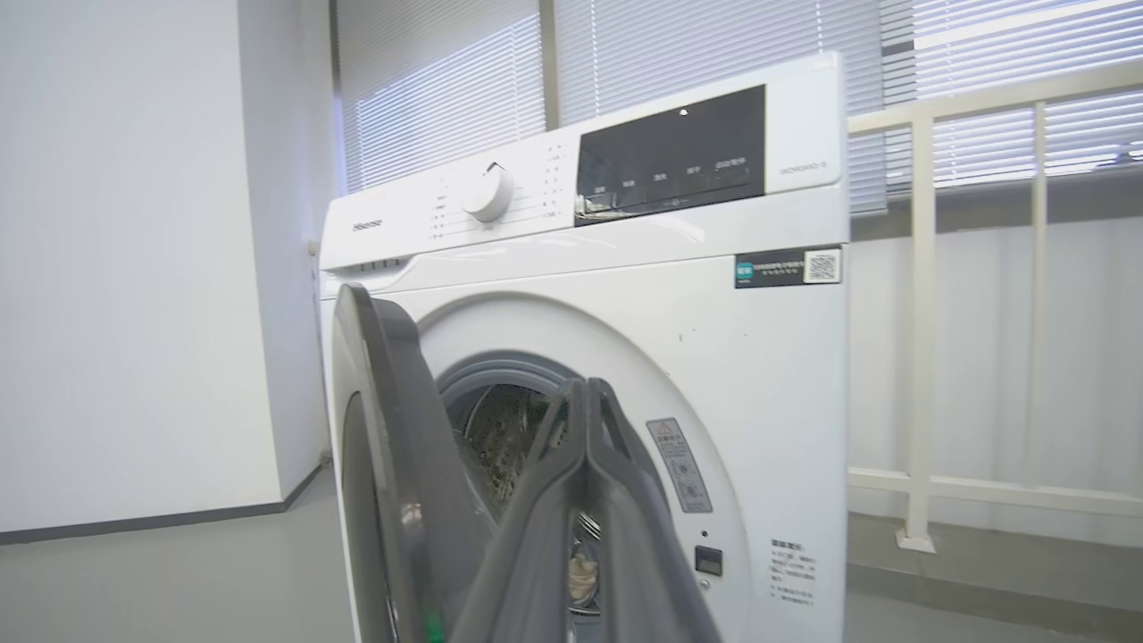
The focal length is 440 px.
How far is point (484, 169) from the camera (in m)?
0.349
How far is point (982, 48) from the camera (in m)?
0.837
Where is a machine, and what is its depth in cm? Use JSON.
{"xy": [617, 253], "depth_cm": 31.3}
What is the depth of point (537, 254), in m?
0.337
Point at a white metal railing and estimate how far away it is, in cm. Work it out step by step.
Location: (954, 485)
Opposite edges: (995, 87), (995, 502)
Apparent size = 502 − 87 = 415 px
Actual size ≈ 81.6 cm
Depth = focal length × actual size / apparent size = 440 × 81.6 / 415 = 86.5 cm
